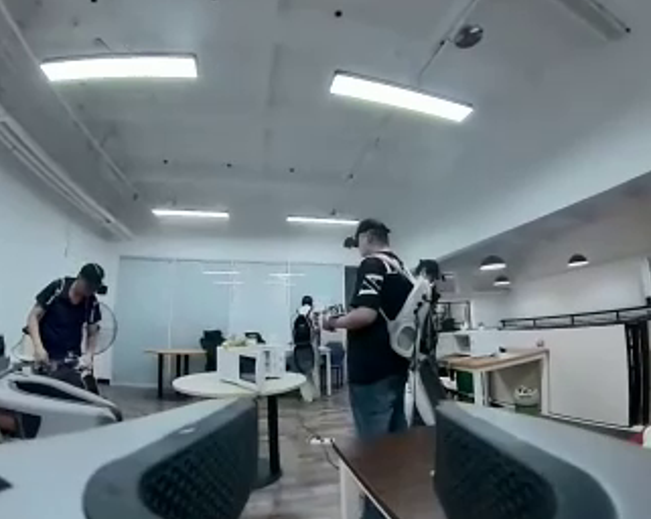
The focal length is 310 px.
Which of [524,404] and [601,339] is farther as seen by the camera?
[601,339]

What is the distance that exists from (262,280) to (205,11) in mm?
4867

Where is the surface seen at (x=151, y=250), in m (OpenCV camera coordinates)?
(-3.622, -0.176, 5.940)

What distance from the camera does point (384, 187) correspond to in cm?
599.0

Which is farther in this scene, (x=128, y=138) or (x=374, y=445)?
(x=128, y=138)

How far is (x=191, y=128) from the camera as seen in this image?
416.2 cm

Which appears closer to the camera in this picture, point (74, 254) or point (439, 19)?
point (439, 19)

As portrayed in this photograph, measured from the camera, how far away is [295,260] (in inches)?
257.43

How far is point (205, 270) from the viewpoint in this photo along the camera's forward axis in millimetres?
6093

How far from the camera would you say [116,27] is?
2260mm

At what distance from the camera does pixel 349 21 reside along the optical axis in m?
2.430

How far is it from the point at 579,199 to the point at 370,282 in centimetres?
251.5

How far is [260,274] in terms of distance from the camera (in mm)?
6315

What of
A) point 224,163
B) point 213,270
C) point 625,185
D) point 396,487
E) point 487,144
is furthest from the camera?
point 213,270

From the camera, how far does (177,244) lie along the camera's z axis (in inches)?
240.10

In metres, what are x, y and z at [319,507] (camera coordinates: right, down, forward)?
(-0.060, 1.710, 1.787)

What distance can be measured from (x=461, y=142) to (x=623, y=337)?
3427 millimetres

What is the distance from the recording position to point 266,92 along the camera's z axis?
3.457 m

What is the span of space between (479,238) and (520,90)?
2008mm

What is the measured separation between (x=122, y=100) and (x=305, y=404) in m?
5.042

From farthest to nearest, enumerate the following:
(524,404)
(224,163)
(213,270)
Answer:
(213,270) > (224,163) > (524,404)

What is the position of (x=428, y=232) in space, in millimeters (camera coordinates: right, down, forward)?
(1854, -490, 5298)

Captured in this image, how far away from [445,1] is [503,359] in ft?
11.057
